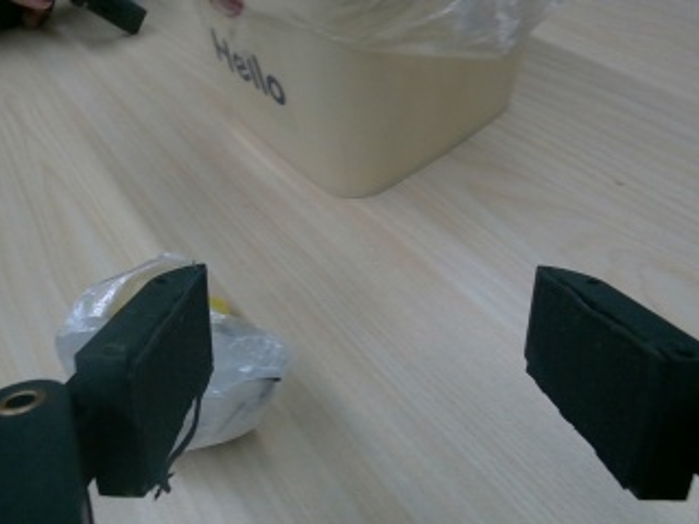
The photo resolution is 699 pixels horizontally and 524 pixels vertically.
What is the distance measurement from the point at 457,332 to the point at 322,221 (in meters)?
0.09

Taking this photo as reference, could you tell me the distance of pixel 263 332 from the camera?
15.1cm

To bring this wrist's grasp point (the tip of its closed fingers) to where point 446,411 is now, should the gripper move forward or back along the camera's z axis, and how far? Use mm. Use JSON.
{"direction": "forward", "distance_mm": 73}

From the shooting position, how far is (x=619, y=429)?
0.07 m

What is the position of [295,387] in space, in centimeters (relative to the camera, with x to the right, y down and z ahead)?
(-2.2, 5.1, 19.4)

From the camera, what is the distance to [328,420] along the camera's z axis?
0.607 feet

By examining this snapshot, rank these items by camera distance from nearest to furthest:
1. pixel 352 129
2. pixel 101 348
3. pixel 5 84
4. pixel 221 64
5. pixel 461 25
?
pixel 101 348, pixel 461 25, pixel 352 129, pixel 221 64, pixel 5 84

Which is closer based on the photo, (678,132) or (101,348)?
(101,348)

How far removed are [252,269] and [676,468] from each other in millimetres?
189

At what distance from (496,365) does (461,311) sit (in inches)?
1.10

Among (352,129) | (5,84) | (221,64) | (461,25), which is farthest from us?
(5,84)

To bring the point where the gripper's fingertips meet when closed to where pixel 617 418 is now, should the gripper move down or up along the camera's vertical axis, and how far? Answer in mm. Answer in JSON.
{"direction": "down", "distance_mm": 18}

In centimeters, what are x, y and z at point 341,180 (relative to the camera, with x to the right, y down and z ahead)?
(-0.4, -4.2, 24.6)

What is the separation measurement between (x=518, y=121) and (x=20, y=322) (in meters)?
0.29

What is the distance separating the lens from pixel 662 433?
2.72 inches

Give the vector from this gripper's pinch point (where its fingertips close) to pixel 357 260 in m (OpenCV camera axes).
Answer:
(0.000, -0.007, 0.119)

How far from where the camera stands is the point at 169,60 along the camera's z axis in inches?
13.99

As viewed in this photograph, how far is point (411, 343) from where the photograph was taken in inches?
8.00

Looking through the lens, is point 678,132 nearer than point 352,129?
No

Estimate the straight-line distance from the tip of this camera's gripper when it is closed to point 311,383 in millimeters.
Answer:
95

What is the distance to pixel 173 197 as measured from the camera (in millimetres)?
265

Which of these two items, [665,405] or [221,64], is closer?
[665,405]

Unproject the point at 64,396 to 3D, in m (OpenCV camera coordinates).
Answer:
(-0.038, 0.018, 0.061)

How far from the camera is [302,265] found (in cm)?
23.1

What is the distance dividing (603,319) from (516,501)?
4.57 inches

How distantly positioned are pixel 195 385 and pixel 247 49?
0.19 m

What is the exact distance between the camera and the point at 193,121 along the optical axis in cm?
30.7
